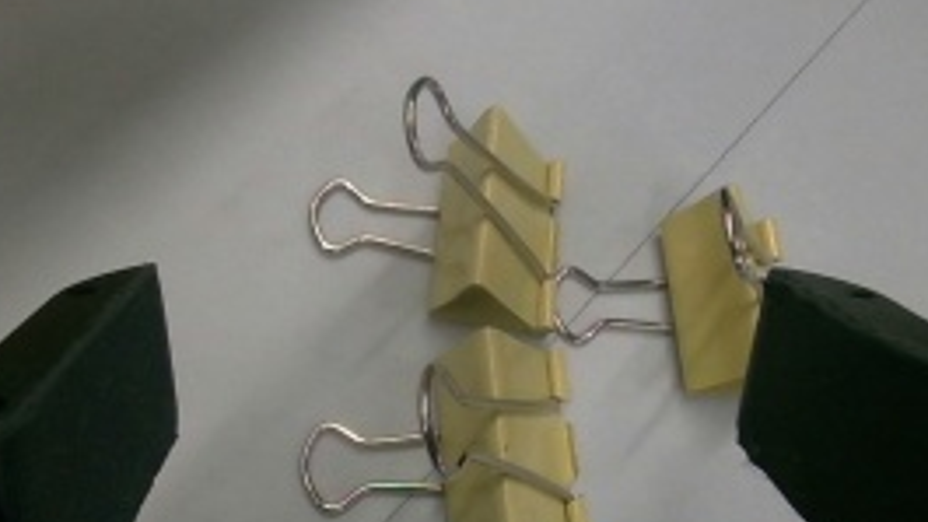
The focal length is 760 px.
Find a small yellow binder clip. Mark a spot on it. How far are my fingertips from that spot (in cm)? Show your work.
Where the fingertips would meet: at (443, 345), depth ≈ 10.8 cm
Small yellow binder clip: at (495, 436), depth ≈ 13.9 cm
Ahead = object depth - fingertip depth = 13.9 - 10.8 = 3.1 cm
Right of the fingertips ≈ 1.1 cm
Down from the fingertips ≈ 1.5 cm
Total distance = sqrt(ahead^2 + right^2 + down^2) = sqrt(3.1^2 + 1.1^2 + 1.5^2) = 3.6 cm
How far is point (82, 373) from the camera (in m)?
0.081
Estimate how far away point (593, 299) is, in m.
0.171
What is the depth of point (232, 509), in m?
0.146
